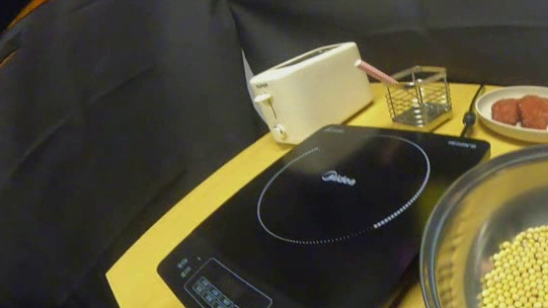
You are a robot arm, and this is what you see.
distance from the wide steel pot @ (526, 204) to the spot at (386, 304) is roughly seventeen centimetres
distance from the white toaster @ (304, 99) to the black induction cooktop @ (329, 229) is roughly thirty-three centimetres
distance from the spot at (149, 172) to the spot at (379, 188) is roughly ninety-five centimetres
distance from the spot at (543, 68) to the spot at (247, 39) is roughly eighty-five centimetres
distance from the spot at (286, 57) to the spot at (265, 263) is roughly eighty-one centimetres
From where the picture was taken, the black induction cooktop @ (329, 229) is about twenty-nine centimetres away.
